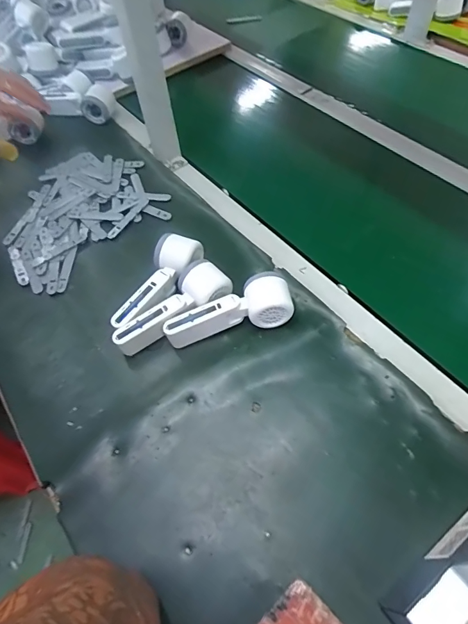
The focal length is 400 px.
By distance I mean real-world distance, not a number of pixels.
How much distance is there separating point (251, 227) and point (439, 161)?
0.367 m

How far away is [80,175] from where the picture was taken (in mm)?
717

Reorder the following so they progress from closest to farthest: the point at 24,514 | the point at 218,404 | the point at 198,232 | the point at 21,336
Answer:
1. the point at 218,404
2. the point at 21,336
3. the point at 198,232
4. the point at 24,514

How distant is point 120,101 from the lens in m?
0.866

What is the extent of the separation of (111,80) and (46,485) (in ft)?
2.733

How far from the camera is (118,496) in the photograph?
1.393 feet

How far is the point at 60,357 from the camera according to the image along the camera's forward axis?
1.688ft

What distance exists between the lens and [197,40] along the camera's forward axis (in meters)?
0.985

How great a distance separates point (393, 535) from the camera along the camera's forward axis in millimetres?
394

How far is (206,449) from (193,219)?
370 mm

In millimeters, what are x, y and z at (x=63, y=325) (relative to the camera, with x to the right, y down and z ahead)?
(-236, 19, 548)

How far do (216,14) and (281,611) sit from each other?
5.785ft

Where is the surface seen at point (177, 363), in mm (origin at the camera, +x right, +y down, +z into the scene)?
(-74, 68, 519)

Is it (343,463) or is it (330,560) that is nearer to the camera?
(330,560)

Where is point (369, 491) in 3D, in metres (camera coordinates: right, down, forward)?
(0.143, 0.190, 0.419)

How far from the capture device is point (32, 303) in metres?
0.575

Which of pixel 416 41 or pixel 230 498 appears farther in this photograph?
pixel 416 41

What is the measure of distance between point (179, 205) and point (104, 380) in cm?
32.8

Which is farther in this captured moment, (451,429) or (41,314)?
(41,314)

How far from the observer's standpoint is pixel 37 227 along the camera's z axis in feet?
2.164

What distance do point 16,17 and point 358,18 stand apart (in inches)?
34.55

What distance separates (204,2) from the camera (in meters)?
1.435

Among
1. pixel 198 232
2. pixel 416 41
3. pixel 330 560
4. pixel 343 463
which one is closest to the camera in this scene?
pixel 330 560
